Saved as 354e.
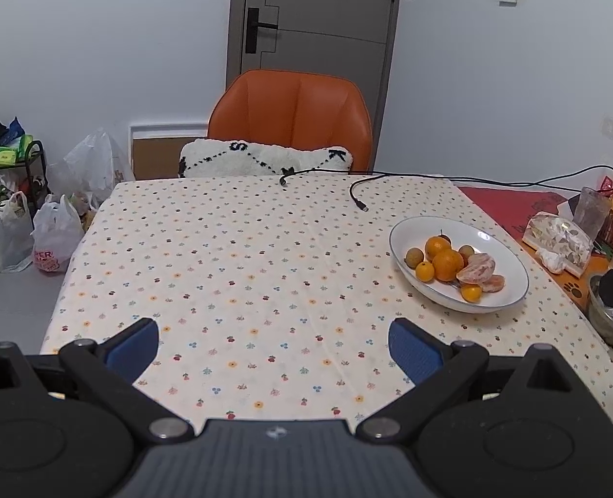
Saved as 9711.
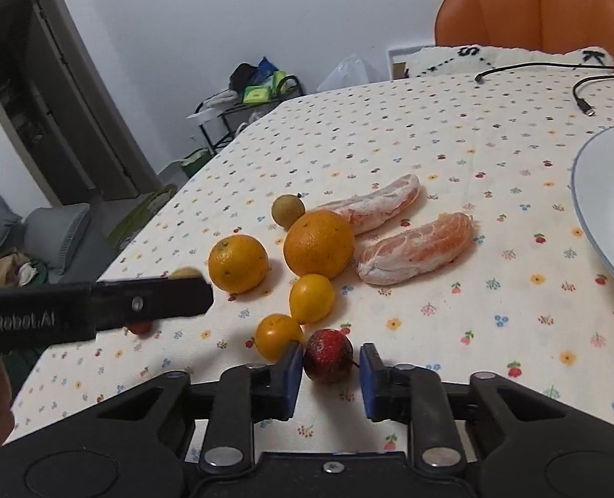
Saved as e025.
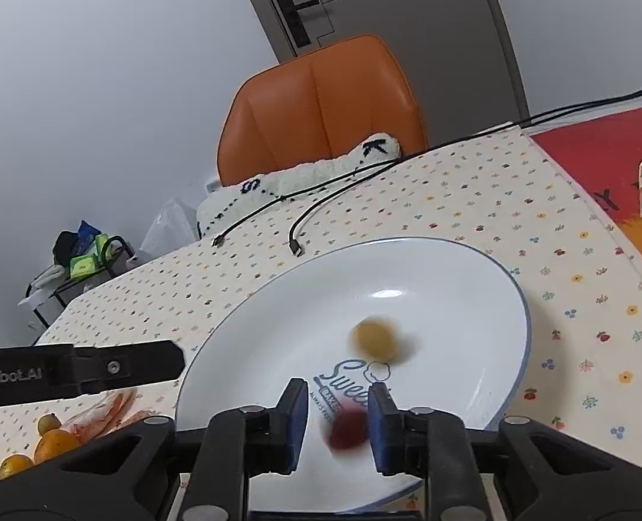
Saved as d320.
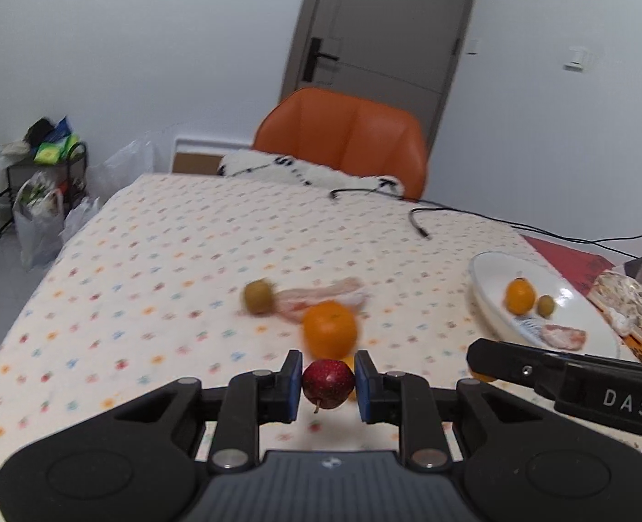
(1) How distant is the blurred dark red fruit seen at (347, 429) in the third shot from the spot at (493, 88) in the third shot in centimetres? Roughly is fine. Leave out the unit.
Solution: 169
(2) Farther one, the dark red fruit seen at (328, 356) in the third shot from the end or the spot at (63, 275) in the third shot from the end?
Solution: spot at (63, 275) in the third shot from the end
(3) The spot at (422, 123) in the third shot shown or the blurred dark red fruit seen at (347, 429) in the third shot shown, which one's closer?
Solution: blurred dark red fruit seen at (347, 429) in the third shot shown
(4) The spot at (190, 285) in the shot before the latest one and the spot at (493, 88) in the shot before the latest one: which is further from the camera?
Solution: spot at (493, 88) in the shot before the latest one
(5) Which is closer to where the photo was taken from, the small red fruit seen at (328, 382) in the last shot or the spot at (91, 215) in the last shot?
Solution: small red fruit seen at (328, 382) in the last shot
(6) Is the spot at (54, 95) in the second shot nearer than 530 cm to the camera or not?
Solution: Yes.
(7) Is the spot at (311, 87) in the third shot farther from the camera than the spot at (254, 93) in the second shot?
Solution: No.
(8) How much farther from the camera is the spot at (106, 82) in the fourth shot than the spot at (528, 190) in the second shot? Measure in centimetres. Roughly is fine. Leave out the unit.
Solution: 106
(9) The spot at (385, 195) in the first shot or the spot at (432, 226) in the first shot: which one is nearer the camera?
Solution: spot at (432, 226) in the first shot
